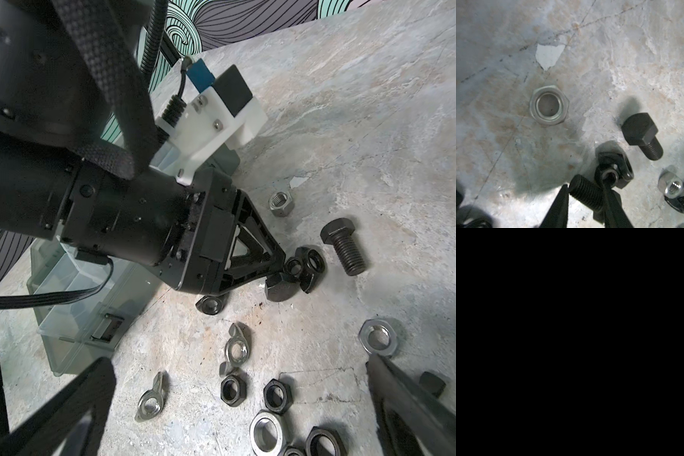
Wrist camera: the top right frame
### How far is the silver nut at (x=549, y=106) displaced sideways from the gripper fingers? Give it in centimeters. Tell me briefly.
Approximately 2.4 centimetres left.

### My fingers vs the black wing nut at (x=616, y=169): how far apart, left to right? Give it in centimeters. Tell me briefly.
Roughly 2.7 centimetres right.

### In the tool frame, what's the up-or-down component of the offset to the silver nut at (x=549, y=106) from the tool axis? Give it in centimeters. Tell me briefly.
Approximately 5.3 centimetres up.

### State the lateral offset of the black screw at (x=586, y=192) with respect to the gripper tips. Give it in centimeters. Tell me briefly.
That's 0.2 centimetres right.

### How much approach distance remains between the fingertips and the black wing nut at (x=616, y=169)? Give it in centimeters. Tell me briefly.
About 1.5 centimetres along the axis.

